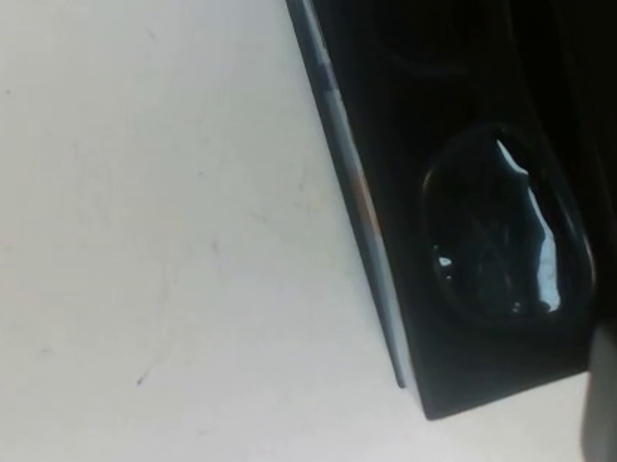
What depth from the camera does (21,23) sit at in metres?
0.256

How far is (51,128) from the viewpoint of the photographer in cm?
25.9

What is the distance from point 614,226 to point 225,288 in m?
0.111

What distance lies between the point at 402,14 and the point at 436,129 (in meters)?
0.032

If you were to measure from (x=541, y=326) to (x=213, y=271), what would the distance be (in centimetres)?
9.5

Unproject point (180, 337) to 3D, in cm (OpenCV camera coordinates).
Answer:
(-3.8, 3.2, 26.8)

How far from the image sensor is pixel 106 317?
0.266 metres

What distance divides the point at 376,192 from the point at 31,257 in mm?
103

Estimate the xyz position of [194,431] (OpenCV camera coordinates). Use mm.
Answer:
(-34, 61, 273)

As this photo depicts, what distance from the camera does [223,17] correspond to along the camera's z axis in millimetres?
258

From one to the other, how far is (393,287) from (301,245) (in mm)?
36

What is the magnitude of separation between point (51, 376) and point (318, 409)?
0.263 feet

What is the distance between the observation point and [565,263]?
24.5 centimetres

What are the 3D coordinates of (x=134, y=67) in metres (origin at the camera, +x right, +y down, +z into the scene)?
(-0.049, -0.047, 0.258)

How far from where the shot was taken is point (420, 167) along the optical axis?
241 millimetres

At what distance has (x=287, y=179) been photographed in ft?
0.866

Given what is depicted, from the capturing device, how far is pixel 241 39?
0.848ft

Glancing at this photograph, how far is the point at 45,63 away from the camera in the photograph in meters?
0.257
